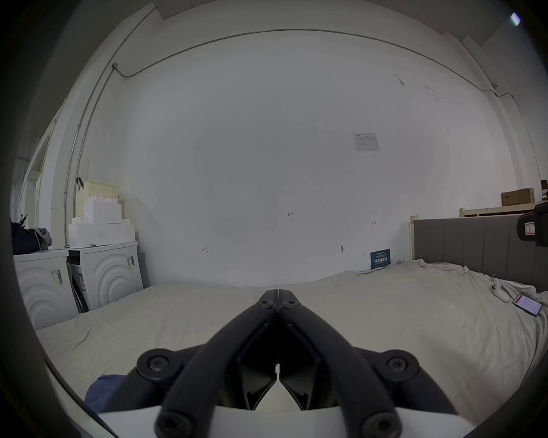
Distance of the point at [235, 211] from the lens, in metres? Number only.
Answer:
1.191
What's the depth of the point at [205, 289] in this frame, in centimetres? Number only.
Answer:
104.2
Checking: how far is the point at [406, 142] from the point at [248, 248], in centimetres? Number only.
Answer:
158.7
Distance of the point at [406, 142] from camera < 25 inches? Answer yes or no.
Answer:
no
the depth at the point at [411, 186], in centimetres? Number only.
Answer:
112.8
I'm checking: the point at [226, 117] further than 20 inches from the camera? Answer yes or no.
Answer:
yes
